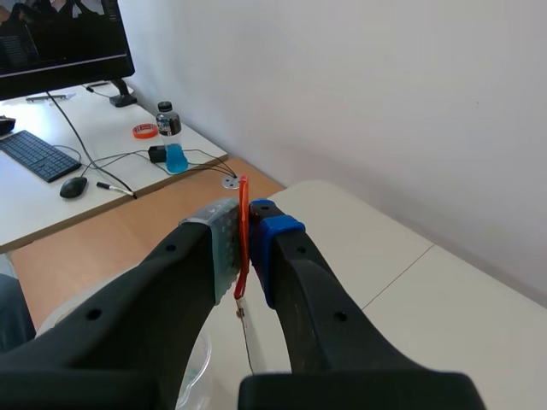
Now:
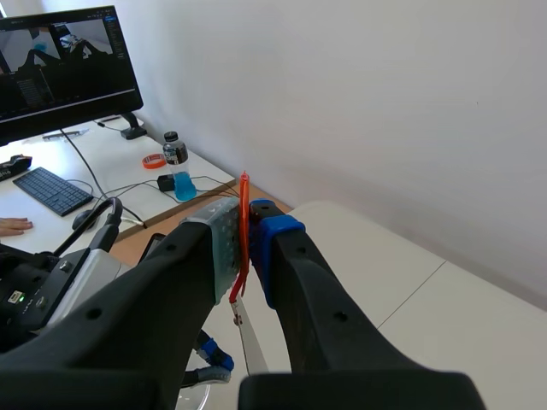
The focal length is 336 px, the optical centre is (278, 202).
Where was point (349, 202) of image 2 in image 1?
[341, 182]
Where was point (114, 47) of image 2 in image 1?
[105, 7]
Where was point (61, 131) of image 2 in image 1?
[47, 93]
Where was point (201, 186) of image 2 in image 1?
[193, 159]
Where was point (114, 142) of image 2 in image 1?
[103, 108]
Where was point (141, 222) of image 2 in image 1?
[131, 192]
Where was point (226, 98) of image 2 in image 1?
[222, 70]
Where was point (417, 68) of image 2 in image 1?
[420, 53]
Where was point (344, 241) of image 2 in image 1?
[337, 220]
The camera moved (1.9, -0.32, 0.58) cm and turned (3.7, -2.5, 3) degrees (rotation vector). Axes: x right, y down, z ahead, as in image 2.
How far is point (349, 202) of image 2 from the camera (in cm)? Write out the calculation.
Match in image 1: (341, 182)
Lens distortion: small
With the camera's turn undone = (341, 182) rotated by (-3.7, 2.5, -3) degrees = (356, 200)
Disparity in x = 356 - 349 = 7 px, too small to triangulate
Depth by eye: about 85.5 cm
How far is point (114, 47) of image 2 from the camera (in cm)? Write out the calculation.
Match in image 1: (105, 7)
Lens distortion: small
With the camera's turn undone = (105, 7) rotated by (-3.7, 2.5, -3) degrees = (120, 47)
Disparity in x = 120 - 114 = 6 px, too small to triangulate
Depth by eye: about 121.4 cm
